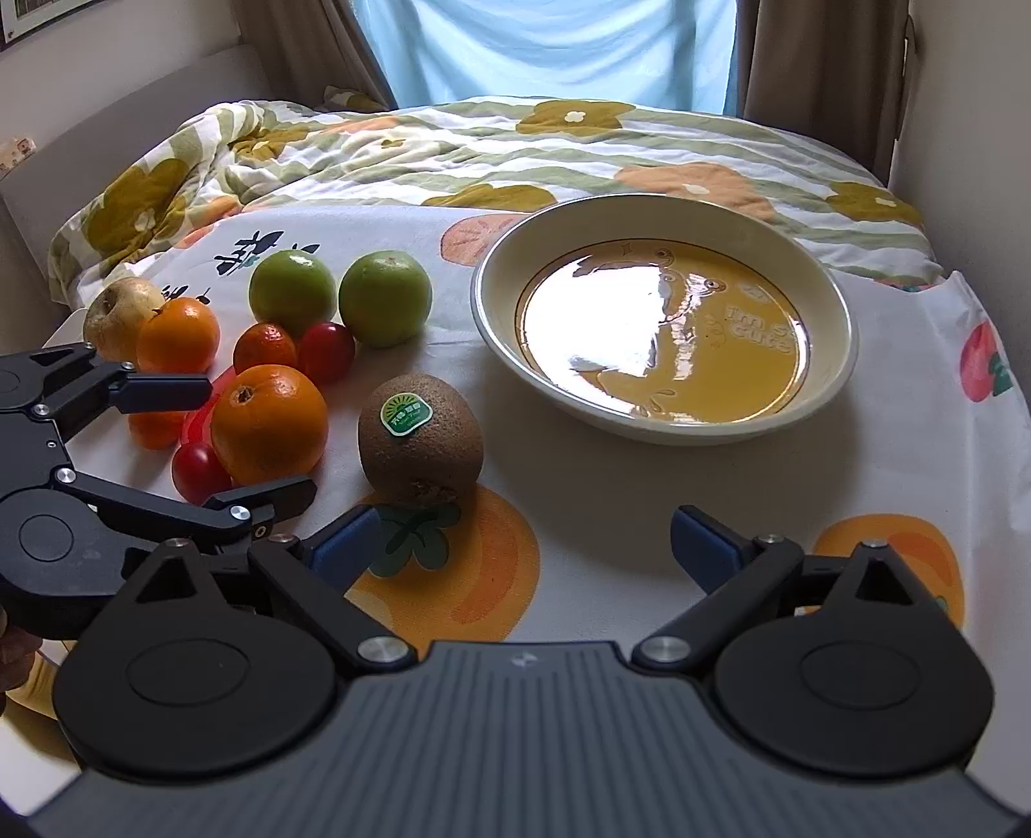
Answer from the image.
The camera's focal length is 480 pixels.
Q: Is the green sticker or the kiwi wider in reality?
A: the kiwi
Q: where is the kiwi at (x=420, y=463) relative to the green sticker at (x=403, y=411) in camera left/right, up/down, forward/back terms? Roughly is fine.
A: 1 cm right / 2 cm down / 1 cm back
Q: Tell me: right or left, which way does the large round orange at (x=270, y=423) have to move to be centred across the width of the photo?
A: right
